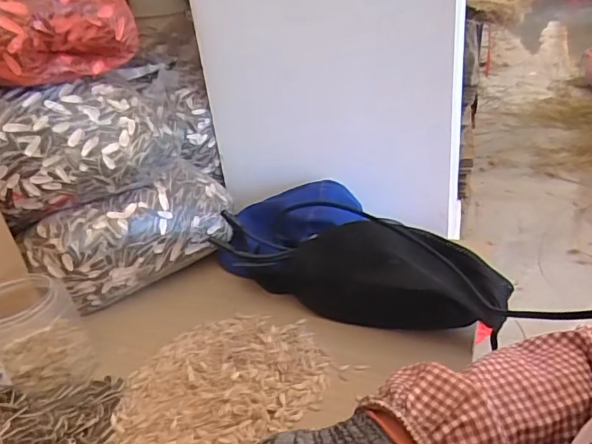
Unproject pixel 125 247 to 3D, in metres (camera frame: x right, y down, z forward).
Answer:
(-0.207, 0.031, 0.613)

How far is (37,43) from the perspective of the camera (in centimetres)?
52.7

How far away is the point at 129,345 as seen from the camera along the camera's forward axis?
0.605 meters

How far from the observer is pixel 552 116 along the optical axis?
96.95 inches

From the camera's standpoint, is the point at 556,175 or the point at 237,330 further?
the point at 556,175

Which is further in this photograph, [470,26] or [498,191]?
[498,191]

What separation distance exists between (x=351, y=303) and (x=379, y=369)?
0.270ft

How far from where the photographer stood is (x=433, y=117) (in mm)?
1367

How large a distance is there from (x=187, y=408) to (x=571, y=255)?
1355mm

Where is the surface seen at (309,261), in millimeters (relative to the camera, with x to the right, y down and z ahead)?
(17, 49, 614)

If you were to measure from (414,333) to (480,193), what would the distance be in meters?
1.486

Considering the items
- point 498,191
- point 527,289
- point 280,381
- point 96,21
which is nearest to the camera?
point 280,381

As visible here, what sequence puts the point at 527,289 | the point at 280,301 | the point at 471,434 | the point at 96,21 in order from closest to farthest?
the point at 471,434
the point at 96,21
the point at 280,301
the point at 527,289

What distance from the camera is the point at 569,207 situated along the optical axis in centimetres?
174.1

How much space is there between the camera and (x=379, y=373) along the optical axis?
0.517m

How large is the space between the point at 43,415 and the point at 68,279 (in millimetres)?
169

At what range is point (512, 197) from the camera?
6.118ft

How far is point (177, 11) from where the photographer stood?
106.4 cm

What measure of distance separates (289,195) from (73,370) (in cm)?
35.9

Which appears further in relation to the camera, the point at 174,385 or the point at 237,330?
the point at 237,330

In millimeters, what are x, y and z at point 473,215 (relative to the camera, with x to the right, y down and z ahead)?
(624, -23, 1731)

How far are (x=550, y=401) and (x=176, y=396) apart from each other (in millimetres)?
347

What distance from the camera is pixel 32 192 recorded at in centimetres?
59.1
